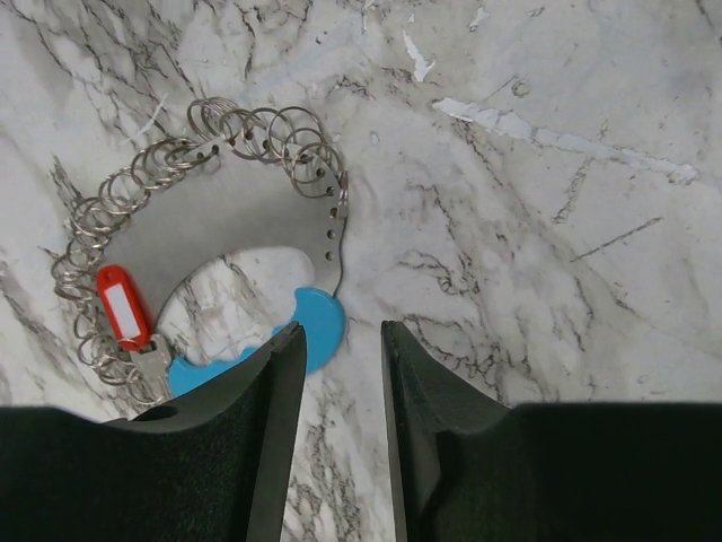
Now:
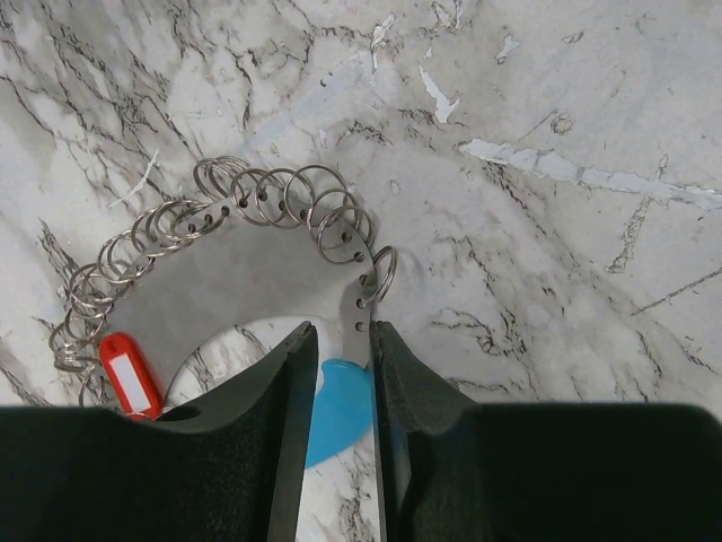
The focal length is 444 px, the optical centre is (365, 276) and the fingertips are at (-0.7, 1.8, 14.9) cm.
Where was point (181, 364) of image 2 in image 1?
[169, 293]
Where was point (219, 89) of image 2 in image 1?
[225, 41]
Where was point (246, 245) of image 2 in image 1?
[232, 181]
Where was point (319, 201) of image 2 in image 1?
[297, 140]
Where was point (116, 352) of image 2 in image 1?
[111, 283]
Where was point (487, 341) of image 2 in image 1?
[446, 281]
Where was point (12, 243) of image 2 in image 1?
[25, 175]
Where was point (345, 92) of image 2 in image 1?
[337, 49]
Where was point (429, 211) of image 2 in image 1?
[402, 161]
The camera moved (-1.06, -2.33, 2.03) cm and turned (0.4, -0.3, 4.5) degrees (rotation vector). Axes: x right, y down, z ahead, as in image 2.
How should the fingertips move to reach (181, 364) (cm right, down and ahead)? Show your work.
In image 1: (169, 293)
Lens distortion: small
Without the rotation = (169, 293) rotated by (-0.4, 0.3, -4.5) degrees = (174, 311)
Disparity in y = 311 - 364 = -53 px
Pixels from centre = 311 - 276 = 35 px
Depth = (focal length * move down - pixels from centre * move ahead) / disparity = (444 * (-2.33) - 35 * 2.03) / (-53) = (-1034.52 - 71.05) / (-53) = -1105.57 / (-53) = 20.9 cm
Right of the camera = (x - centre x) * depth / focal length = (181 - 365) * 20.9 / 444 = -8.7 cm
Down from the camera = (y - centre y) * depth / focal length = (364 - 276) * 20.9 / 444 = 4.1 cm
From the fingertips = (right, down, depth) - fingertips = (-8.7, 4.1, 20.9) - (-0.7, 1.8, 14.9) = (-8.0, 2.3, 6.0) cm
Between the fingers? no
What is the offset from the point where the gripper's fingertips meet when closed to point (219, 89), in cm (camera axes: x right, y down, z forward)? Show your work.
In image 1: (225, 41)
Lens distortion: small
Without the rotation = (225, 41) rotated by (-0.4, 0.3, -4.5) degrees = (210, 57)
Disparity in y = 57 - 89 = -32 px
Pixels from centre = 57 - 276 = -219 px
Depth = (focal length * move down - pixels from centre * move ahead) / disparity = (444 * (-2.33) - (-219) * 2.03) / (-32) = (-1034.52 - (-444.57)) / (-32) = -589.95 / (-32) = 18.4 cm
Right of the camera = (x - centre x) * depth / focal length = (219 - 365) * 18.4 / 444 = -6.1 cm
Down from the camera = (y - centre y) * depth / focal length = (89 - 276) * 18.4 / 444 = -7.7 cm
From the fingertips = (right, down, depth) - fingertips = (-6.1, -7.7, 18.4) - (-0.7, 1.8, 14.9) = (-5.4, -9.5, 3.5) cm
Between the fingers? no
